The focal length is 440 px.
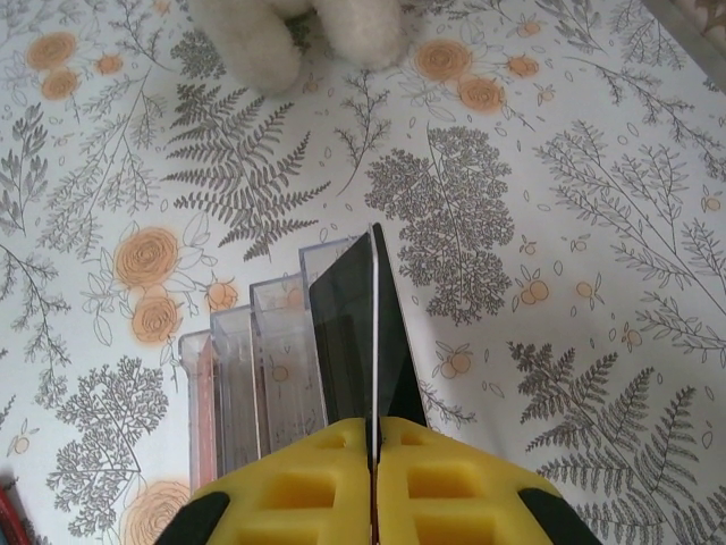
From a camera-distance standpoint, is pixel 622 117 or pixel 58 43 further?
pixel 58 43

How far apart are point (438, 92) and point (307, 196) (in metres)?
0.117

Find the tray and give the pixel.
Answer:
(243, 376)

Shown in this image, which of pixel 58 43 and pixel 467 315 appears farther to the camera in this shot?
pixel 58 43

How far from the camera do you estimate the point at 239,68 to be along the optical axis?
296 mm

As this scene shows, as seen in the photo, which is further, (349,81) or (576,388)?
(349,81)

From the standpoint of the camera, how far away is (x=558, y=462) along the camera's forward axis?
0.684ft

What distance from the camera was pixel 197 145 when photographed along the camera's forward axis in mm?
298

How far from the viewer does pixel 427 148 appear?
11.17 inches

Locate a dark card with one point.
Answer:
(357, 329)

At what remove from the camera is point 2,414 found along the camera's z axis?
23.7cm

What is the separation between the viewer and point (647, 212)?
25.5 cm

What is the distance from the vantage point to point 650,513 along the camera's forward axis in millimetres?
198

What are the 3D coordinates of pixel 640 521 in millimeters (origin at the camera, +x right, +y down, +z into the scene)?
(123, 112, 197)

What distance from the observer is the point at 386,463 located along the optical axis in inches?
2.75

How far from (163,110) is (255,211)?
11.5 centimetres

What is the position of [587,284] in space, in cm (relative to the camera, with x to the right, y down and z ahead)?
(12.1, 0.7, 24.1)

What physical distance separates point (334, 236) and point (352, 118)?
90 mm

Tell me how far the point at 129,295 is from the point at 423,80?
0.236m
